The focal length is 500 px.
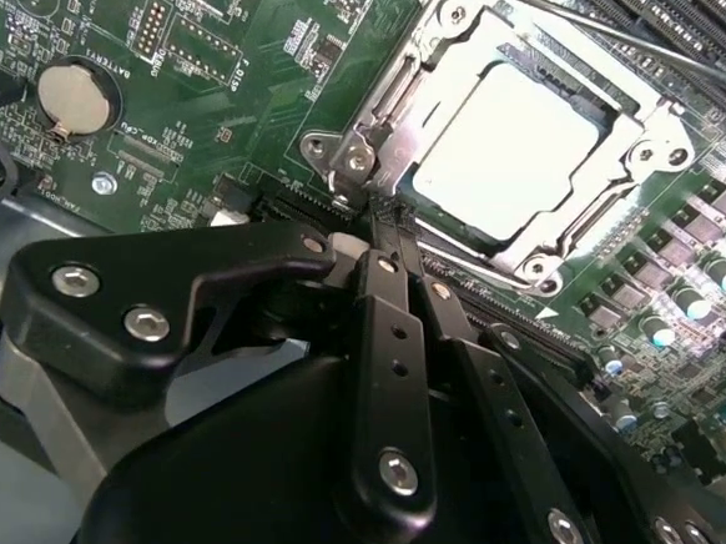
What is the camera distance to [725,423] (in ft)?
0.684

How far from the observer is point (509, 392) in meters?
0.092

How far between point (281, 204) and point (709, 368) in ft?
0.579

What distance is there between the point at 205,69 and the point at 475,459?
0.121m

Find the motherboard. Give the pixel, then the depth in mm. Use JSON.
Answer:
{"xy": [252, 75], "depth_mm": 138}

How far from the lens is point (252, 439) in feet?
0.218

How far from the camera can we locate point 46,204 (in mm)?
158

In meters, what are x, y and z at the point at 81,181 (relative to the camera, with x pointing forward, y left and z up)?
(0.155, 0.091, 0.029)

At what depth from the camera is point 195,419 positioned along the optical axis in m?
0.066

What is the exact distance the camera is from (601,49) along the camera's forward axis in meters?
0.132

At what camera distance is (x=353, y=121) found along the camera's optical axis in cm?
14.1

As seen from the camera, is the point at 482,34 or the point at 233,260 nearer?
the point at 233,260

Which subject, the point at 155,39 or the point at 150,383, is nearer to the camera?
the point at 150,383

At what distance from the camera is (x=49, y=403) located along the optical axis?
6.7 centimetres

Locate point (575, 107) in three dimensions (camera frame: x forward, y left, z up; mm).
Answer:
(137, -59, 46)

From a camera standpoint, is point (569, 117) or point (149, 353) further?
point (569, 117)

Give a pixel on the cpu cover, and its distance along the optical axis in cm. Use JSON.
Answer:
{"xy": [450, 44], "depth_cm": 12.8}

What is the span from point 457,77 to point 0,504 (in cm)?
28.7

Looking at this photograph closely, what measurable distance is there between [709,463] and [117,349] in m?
0.225
